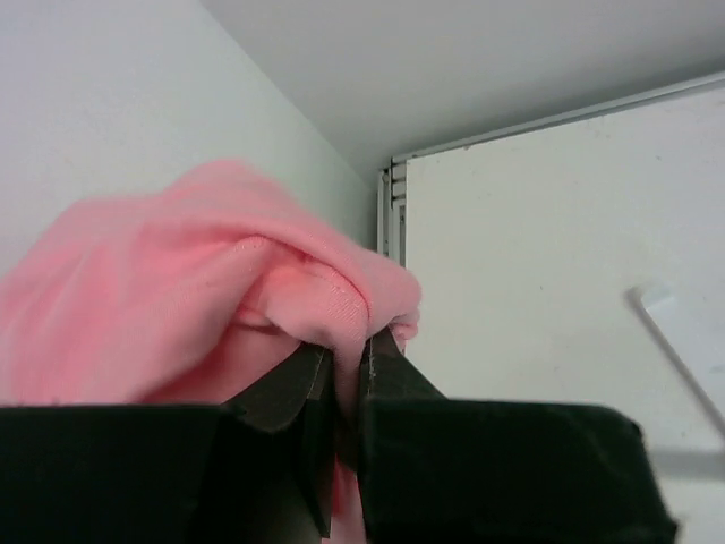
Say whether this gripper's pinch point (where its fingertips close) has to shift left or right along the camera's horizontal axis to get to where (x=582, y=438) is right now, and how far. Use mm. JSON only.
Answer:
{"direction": "right", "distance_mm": 22}

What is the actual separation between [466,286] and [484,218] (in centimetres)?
9.3

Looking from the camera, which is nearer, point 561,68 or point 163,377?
point 163,377

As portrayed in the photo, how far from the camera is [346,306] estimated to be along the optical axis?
114 mm

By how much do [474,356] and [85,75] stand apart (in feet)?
1.510

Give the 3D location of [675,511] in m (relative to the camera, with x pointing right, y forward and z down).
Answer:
(0.278, 0.392, 0.209)

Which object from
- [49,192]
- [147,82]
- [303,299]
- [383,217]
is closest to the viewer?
[303,299]

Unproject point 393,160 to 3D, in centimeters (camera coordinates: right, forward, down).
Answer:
(4.3, 67.4, -17.9)

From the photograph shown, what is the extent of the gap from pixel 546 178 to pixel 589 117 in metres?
0.100

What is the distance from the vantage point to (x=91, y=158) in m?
0.333

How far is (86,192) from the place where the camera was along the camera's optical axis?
0.328m

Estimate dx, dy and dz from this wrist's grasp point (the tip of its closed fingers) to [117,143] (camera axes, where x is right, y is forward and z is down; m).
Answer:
(-0.195, 0.205, -0.125)

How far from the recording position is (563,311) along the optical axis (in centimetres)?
49.0

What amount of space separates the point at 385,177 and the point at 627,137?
32.4cm

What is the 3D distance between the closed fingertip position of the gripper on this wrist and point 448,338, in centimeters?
40.7

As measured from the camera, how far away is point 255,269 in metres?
0.128

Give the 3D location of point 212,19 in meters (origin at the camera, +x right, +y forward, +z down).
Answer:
(-0.164, 0.470, -0.277)

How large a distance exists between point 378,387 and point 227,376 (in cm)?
6.5

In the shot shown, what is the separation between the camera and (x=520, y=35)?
1.607 ft

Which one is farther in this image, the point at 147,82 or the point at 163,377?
the point at 147,82

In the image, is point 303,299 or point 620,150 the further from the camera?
point 620,150

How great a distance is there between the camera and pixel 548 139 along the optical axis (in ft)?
1.841

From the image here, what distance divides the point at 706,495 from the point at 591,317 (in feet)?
0.600

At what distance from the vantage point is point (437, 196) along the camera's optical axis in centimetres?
60.6

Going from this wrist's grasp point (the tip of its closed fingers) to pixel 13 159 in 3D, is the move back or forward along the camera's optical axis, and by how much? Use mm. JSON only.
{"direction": "forward", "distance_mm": 137}

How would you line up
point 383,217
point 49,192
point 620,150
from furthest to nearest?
1. point 383,217
2. point 620,150
3. point 49,192

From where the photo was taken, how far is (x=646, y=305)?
445 mm
